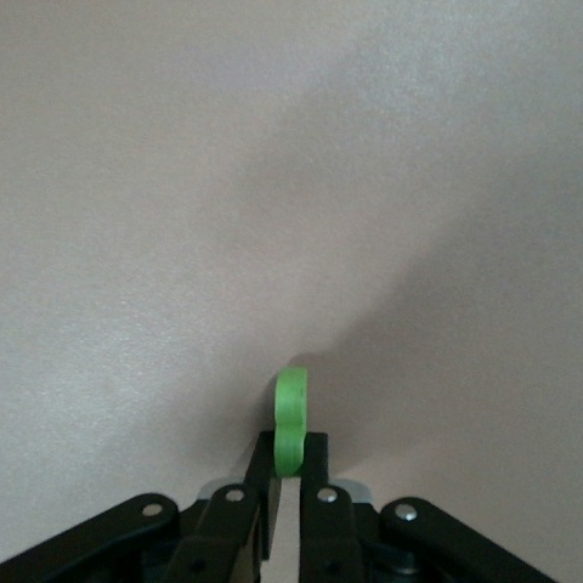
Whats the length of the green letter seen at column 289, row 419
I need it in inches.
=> 1.3 inches
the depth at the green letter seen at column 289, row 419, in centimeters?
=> 14.2 centimeters
